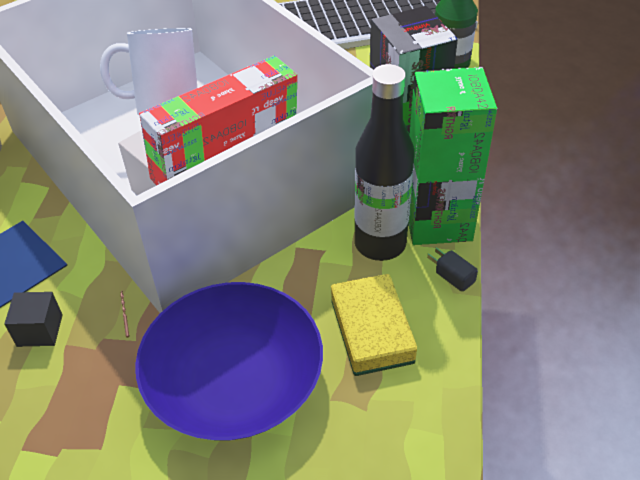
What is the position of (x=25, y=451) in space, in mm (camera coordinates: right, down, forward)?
(-275, 197, 727)

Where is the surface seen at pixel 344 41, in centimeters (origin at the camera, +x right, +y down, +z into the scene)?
(3.6, -29.1, 114.1)

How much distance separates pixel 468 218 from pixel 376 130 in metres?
0.172

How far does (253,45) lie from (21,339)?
1.522 ft

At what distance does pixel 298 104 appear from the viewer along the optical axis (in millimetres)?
983

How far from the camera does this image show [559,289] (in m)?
1.712

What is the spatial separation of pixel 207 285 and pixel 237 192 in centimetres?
11.9

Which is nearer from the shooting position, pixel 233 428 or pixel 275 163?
pixel 233 428

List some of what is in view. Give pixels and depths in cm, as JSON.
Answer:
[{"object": "box", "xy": [449, 153], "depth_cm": 78.7}, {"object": "plug", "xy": [455, 269], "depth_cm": 83.1}]

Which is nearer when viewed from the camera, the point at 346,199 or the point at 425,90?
the point at 425,90

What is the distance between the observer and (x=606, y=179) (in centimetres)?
194.1

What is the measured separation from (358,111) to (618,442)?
972mm

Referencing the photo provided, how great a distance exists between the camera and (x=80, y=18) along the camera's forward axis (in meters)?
0.997

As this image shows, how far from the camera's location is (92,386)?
77.3 cm

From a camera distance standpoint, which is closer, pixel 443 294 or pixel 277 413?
pixel 277 413

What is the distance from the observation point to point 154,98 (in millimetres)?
912

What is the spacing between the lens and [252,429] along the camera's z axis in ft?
2.341

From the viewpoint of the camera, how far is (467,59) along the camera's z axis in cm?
109.8
